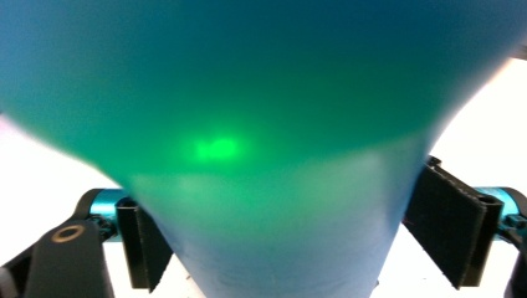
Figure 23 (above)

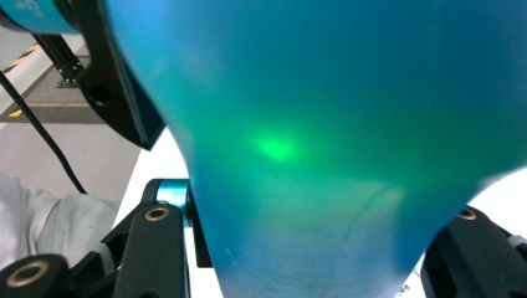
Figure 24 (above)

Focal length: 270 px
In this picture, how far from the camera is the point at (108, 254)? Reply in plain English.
Looks like 7.1 cm.
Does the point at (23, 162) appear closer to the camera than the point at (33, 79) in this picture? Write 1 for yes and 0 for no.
1
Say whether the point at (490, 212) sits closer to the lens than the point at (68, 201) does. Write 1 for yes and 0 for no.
1
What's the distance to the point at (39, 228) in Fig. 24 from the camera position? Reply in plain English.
I'd estimate 34.3 cm.
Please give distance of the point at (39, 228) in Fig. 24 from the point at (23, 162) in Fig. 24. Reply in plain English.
It comes to 115.9 cm.
